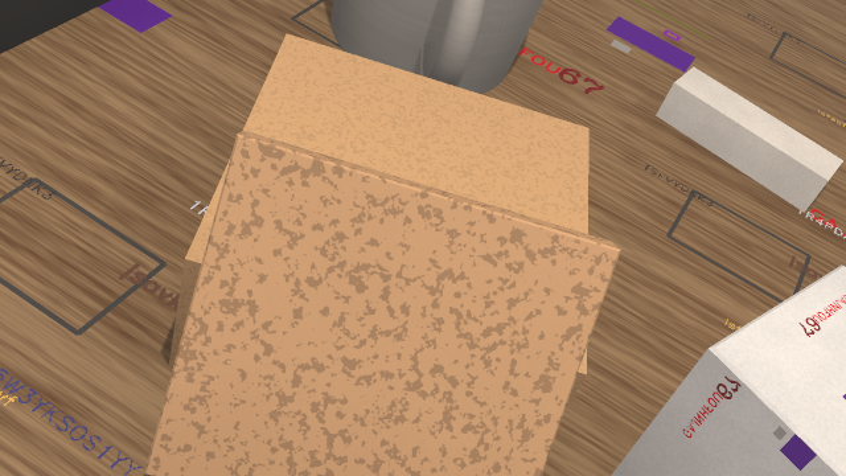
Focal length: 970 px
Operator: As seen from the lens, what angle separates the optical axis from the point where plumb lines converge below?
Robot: 47°
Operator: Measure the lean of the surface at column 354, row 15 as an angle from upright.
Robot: 4°
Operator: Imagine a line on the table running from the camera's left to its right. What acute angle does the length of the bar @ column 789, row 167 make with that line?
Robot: 38°
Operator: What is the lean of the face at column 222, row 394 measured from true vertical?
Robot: 33°
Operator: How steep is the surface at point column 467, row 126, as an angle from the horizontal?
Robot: 0°
